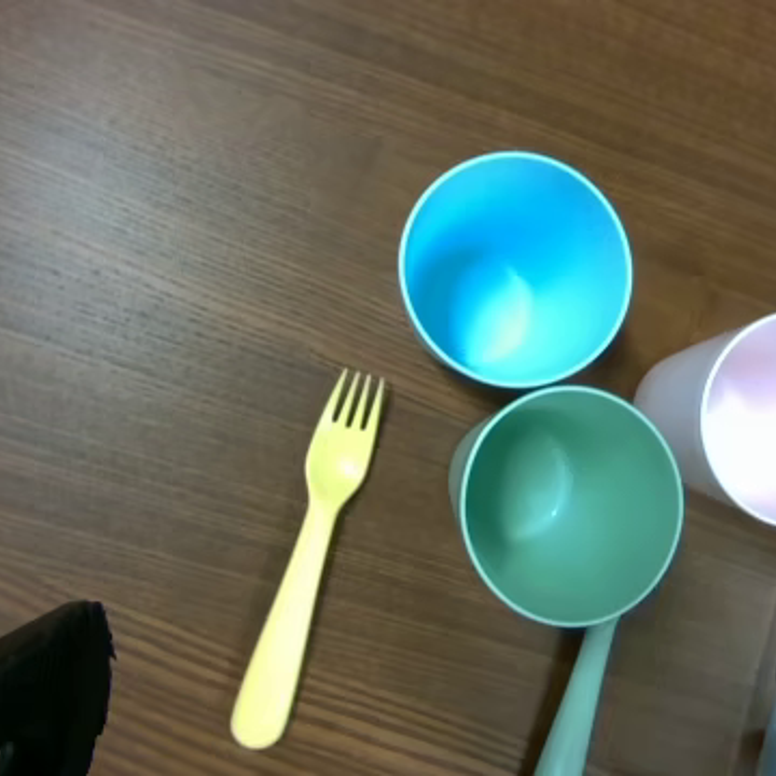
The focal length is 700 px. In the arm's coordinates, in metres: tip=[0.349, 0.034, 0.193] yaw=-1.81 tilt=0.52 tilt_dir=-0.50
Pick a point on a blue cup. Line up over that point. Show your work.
Blue cup: pixel (514, 240)
Where the gripper would land: (377, 488)
Offset right in the picture ≈ 0.053 m
Offset up in the picture ≈ 0.104 m
Picture right, in the arm's axes = (cos(yaw), sin(yaw)) = (cos(-1.81), sin(-1.81)) = (-0.237, -0.972)
Picture up, in the arm's axes = (-sin(yaw), cos(yaw)) = (0.972, -0.237)
Move = offset right × picture right + offset up × picture up = 0.053 × (-0.237, -0.972) + 0.104 × (0.972, -0.237) = (0.089, -0.076) m
Goal = tip + move = (0.349, 0.034) + (0.089, -0.076) = (0.438, -0.042) m
Distance to move = √(0.089² + (-0.076)²) = 0.117 m
Already lined up (within 0.02 m)? 0.117 ≥ 0.02, so no
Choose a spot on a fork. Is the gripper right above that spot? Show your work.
Fork: pixel (345, 432)
Where the gripper would land: (377, 488)
Offset right in the picture ≈ -0.014 m
Offset up in the picture ≈ 0.024 m
Picture right, in the arm's axes = (cos(yaw), sin(yaw)) = (cos(-1.81), sin(-1.81)) = (-0.237, -0.972)
Picture up, in the arm's axes = (-sin(yaw), cos(yaw)) = (0.972, -0.237)
Move = offset right × picture right + offset up × picture up = -0.014 × (-0.237, -0.972) + 0.024 × (0.972, -0.237) = (0.027, 0.008) m
Goal = tip + move = (0.349, 0.034) + (0.027, 0.008) = (0.376, 0.042) m
Distance to move = √(0.027² + 0.008²) = 0.028 m
Lined up (within 0.02 m)? 0.028 ≥ 0.02, so no
